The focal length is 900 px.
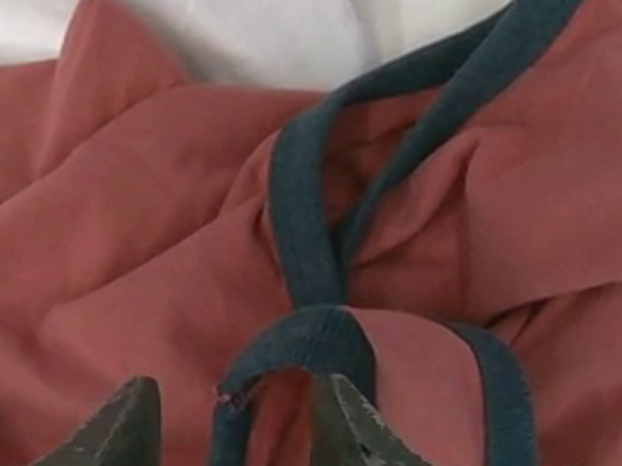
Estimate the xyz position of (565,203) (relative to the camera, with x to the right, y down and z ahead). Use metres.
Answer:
(0.067, -0.008, 0.243)

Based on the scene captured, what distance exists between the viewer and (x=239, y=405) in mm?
216

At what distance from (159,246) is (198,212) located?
16mm

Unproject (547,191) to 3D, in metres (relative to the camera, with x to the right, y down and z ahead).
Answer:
(0.064, -0.011, 0.248)

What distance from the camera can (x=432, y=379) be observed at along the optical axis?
21.1 centimetres

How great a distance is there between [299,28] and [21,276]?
4.86 inches

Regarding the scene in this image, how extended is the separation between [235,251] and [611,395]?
4.35 inches

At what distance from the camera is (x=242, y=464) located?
0.23m

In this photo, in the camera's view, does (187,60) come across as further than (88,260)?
Yes

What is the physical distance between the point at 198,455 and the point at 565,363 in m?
0.10

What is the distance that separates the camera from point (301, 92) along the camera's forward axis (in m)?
0.30

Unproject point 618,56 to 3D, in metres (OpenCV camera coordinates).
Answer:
(0.084, -0.048, 0.254)

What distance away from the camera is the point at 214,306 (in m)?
0.26

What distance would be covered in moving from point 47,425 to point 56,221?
0.06 m

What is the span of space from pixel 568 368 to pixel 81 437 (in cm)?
17.0

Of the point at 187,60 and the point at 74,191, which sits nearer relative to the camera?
the point at 74,191

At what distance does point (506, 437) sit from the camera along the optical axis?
0.22 metres

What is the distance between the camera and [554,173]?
0.816 ft

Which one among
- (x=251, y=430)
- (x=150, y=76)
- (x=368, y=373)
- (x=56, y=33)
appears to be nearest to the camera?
(x=368, y=373)

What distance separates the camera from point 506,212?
0.837ft

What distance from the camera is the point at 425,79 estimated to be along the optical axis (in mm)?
302

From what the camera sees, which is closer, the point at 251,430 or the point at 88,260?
the point at 251,430

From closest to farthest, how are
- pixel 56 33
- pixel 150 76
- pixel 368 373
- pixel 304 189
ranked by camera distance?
pixel 368 373 < pixel 304 189 < pixel 150 76 < pixel 56 33
